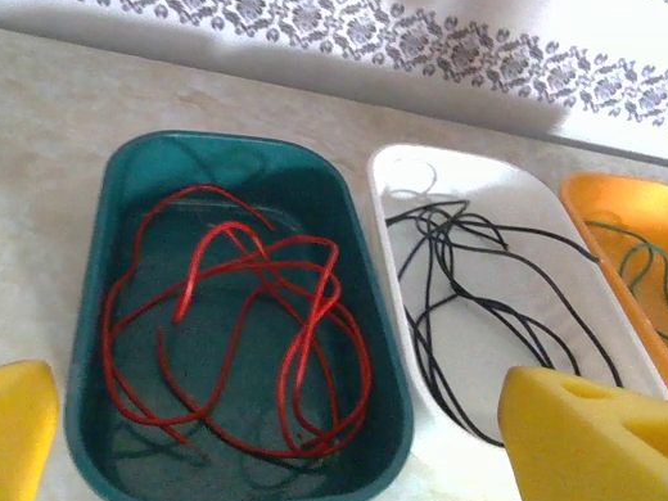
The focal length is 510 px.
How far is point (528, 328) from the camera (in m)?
0.375
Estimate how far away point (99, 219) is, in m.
0.288
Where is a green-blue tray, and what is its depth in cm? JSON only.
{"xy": [219, 140], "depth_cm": 36.5}
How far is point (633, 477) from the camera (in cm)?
6.1
